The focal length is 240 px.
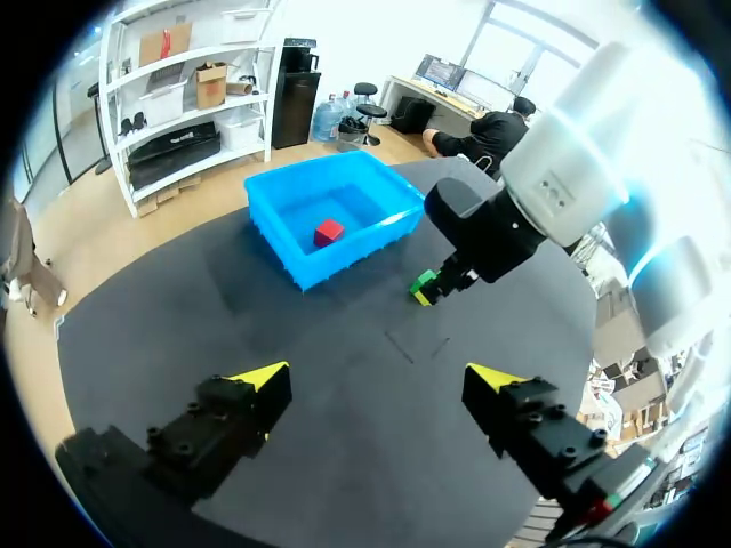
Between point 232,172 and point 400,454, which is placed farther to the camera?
point 232,172

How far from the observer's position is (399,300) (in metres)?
0.321

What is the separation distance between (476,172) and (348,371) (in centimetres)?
72.6

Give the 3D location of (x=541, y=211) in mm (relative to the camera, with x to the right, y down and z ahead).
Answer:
(118, -48, 137)

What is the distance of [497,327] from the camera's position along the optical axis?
34.7 cm

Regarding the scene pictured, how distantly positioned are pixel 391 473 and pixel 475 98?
3075mm

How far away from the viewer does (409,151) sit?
7.504 feet

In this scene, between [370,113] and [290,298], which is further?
[370,113]

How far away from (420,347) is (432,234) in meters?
0.218

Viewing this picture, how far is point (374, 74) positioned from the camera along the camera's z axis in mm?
1802

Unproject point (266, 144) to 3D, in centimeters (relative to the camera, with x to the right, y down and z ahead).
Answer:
(-81.8, -100.5, 145.1)

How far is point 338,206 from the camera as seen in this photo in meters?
0.387

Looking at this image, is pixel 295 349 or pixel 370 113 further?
pixel 370 113

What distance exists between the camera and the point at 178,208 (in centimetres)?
110.3

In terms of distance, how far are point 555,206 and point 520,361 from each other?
287mm

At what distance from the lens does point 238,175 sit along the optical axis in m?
1.398

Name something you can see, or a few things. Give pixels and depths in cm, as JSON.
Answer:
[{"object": "red cube", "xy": [329, 232], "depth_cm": 31.0}, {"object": "box", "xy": [332, 210], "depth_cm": 37.6}]

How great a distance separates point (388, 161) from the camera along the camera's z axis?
201.0cm
